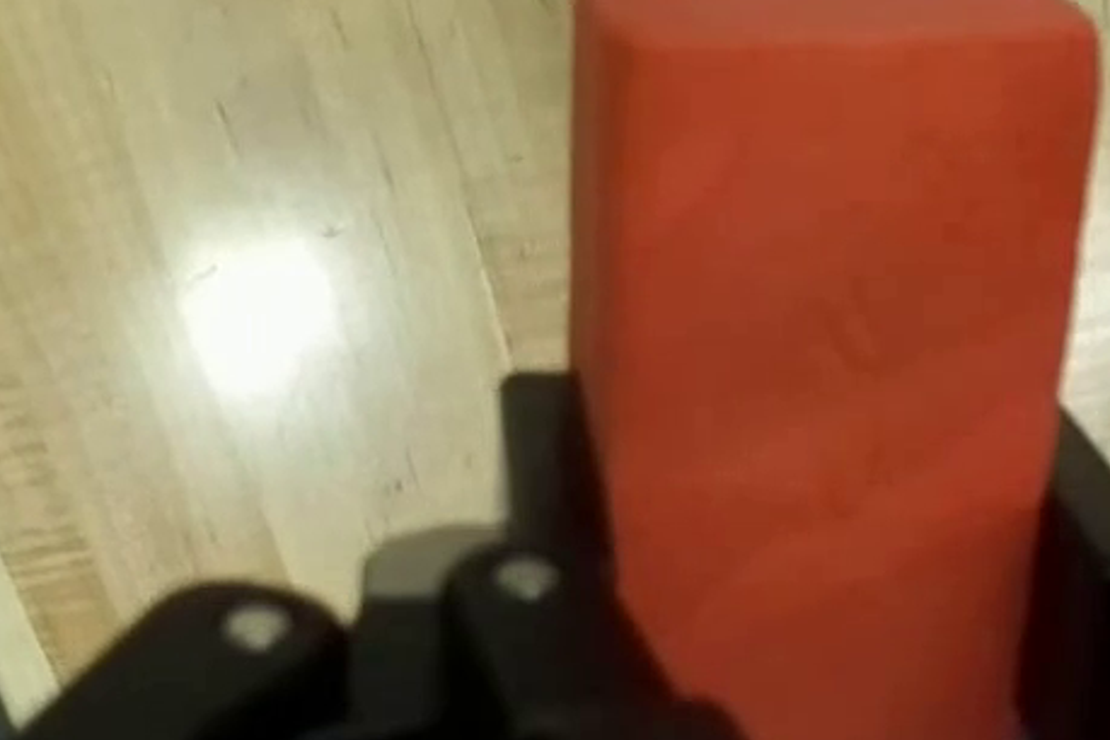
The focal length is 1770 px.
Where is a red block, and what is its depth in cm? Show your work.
Location: (840, 85)
Opposite edges: (587, 412), (1057, 421)
Apparent span = sqrt((1057 - 587)^2 + (421 - 412)^2) = 470 px
Real span ≈ 3.6 cm
Distance = focal length * real span / apparent span = 1770 * 3.6 / 470 = 13.6 cm
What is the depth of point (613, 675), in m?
0.111
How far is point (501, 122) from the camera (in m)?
0.439
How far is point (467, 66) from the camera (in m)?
0.434
